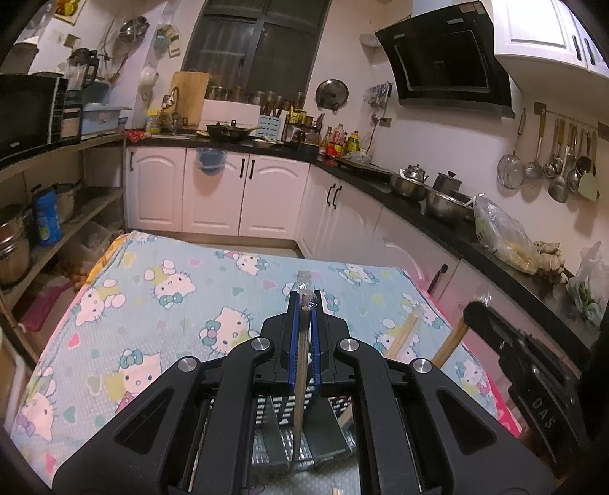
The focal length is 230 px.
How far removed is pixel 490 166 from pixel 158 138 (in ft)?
6.036

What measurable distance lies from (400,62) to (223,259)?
5.155 feet

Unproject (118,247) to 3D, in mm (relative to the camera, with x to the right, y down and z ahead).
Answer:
(-415, 10, 404)

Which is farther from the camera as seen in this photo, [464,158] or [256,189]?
[256,189]

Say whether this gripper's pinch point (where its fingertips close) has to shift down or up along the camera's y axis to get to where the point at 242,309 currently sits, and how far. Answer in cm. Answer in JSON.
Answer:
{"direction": "down", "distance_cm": 8.0}

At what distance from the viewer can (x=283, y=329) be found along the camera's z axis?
0.288ft

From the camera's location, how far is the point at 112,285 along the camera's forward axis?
0.325 m

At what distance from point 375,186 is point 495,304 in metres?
0.633

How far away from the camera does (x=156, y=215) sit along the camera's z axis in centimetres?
135.3

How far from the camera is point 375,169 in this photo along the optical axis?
1129 mm

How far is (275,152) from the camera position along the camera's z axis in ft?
4.641

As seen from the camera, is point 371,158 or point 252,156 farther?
point 371,158

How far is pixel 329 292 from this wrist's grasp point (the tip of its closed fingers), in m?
0.371

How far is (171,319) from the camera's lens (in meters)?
0.317

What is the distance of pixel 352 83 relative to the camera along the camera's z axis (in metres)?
1.763

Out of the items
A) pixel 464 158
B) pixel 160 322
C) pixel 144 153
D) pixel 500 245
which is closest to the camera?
pixel 160 322

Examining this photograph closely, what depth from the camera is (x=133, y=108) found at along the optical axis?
1134 mm

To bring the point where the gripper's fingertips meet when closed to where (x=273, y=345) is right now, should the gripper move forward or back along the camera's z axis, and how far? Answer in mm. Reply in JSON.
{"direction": "back", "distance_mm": 54}

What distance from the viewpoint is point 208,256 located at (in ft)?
1.636

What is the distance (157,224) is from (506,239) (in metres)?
1.789

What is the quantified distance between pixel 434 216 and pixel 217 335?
2.094ft

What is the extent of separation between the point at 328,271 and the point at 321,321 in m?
0.475

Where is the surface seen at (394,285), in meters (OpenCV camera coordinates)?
(0.235, 0.110, 0.575)

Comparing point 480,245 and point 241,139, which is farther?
point 241,139

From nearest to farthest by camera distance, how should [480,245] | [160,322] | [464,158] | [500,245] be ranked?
[160,322]
[500,245]
[480,245]
[464,158]

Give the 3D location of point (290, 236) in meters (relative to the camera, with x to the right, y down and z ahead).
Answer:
(-0.102, -0.048, 1.739)

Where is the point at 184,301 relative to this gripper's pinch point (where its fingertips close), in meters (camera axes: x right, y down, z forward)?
(-0.207, 0.066, 0.229)
